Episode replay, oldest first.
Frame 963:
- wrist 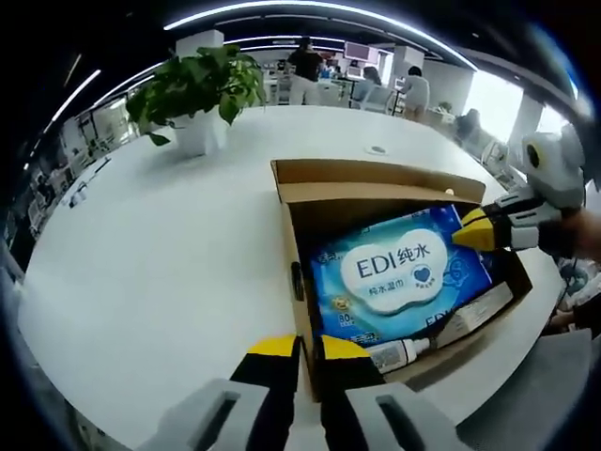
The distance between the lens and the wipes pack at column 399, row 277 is 163 mm.
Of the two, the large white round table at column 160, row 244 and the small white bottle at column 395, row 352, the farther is the large white round table.
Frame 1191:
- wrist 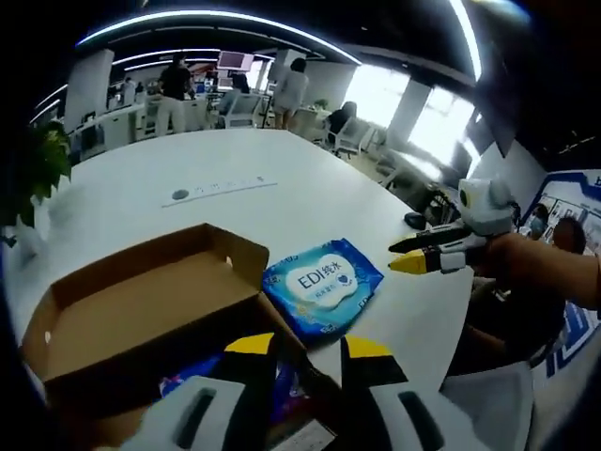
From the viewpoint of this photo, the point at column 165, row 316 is 126 mm away.
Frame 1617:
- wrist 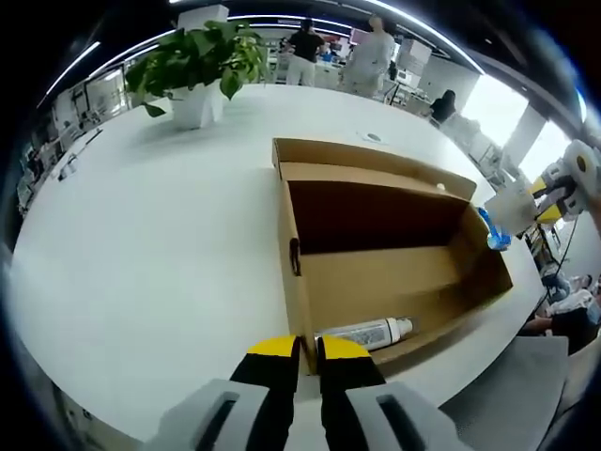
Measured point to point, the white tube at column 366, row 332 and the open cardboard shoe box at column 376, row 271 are 89 mm apart.
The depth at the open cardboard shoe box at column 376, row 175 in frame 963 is 324 mm.
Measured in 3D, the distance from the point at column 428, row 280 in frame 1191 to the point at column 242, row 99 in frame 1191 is 2503 mm.
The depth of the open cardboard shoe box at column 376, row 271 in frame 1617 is 235 mm.
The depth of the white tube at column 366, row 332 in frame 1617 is 165 mm.
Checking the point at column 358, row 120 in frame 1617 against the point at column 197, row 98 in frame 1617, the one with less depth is the point at column 197, row 98 in frame 1617.
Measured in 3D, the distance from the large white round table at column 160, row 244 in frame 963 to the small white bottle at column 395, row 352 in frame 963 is 334 mm.
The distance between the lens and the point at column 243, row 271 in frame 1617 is 210 mm.
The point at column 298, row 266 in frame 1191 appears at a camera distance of 268 mm.
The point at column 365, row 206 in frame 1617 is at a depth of 202 mm.
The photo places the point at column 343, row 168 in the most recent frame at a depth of 310 mm.
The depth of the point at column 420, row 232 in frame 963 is 175 mm.
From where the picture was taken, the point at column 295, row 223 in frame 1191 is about 395 mm away.
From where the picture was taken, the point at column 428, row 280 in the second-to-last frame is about 391 mm away.
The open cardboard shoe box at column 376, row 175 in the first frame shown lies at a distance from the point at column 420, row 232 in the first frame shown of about 185 mm.
